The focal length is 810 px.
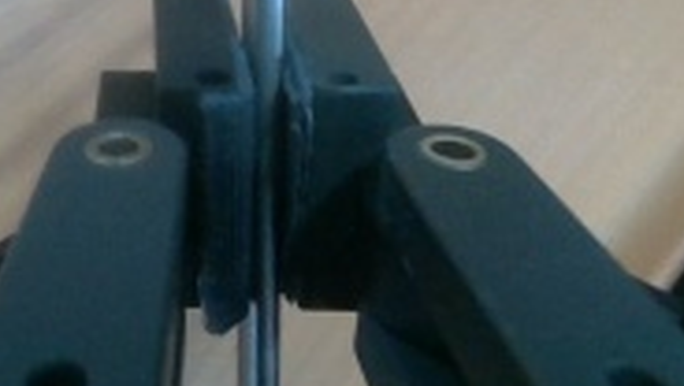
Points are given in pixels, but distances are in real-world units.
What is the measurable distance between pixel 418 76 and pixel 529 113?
2.5 cm

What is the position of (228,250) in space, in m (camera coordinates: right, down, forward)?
(-0.012, 0.006, 0.088)

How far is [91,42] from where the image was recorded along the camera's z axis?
122 mm

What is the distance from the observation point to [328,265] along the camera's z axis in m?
0.09

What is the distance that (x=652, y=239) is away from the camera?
0.17 metres

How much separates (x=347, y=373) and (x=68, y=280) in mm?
94

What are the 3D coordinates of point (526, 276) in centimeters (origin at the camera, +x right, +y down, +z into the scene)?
(1.4, 0.6, 6.7)

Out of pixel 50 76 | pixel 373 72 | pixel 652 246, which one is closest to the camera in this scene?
pixel 373 72

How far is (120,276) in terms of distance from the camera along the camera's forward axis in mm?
60

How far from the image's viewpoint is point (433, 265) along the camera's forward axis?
0.07 m

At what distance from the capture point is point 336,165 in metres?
0.09

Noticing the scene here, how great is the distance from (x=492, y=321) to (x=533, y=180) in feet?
0.07

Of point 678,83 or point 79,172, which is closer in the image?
point 79,172

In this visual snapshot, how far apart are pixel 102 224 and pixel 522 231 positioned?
35 millimetres

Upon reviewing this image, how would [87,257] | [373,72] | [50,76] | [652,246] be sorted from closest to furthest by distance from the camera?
1. [87,257]
2. [373,72]
3. [50,76]
4. [652,246]

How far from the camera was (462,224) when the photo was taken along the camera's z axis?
0.07 meters

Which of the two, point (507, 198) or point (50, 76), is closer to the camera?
point (507, 198)

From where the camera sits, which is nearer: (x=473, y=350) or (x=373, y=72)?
(x=473, y=350)

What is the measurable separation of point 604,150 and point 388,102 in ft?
0.32

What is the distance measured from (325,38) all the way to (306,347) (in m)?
0.07

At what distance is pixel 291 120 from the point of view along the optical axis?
3.38 inches

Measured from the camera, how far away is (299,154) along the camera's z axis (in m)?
0.09

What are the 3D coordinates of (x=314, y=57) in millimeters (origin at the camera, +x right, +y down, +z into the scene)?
(-3, -15, 87)
